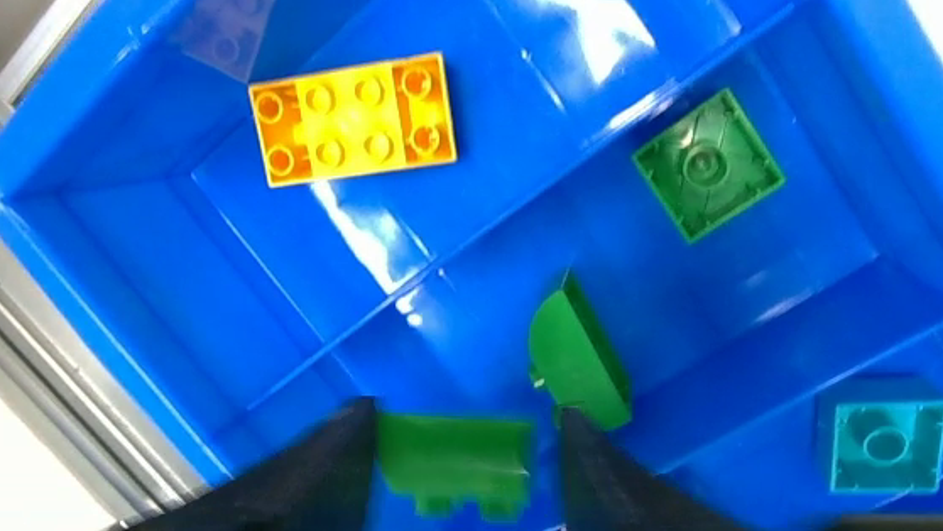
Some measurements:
Q1. For a person standing opposite the camera and facing it, which side of the small green plastic brick near (452, 457) is the square green brick near (708, 164) on from their point of view, right or left?
A1. Left

Q2. When the square green brick near (708, 164) is dragged toward the photo's centre, which side of it trails, right or left?
A2. Right

